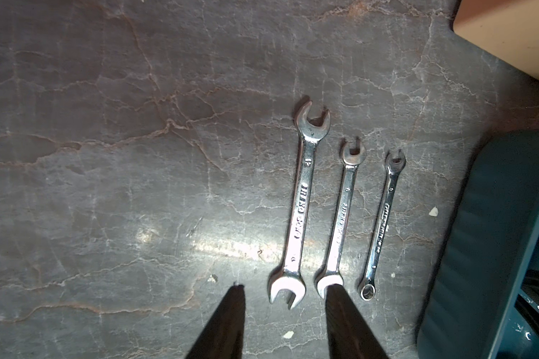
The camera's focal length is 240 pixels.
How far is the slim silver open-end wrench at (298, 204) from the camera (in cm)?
17.7
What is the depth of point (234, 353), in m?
0.079
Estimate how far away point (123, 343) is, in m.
0.173
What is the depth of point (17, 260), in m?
0.152
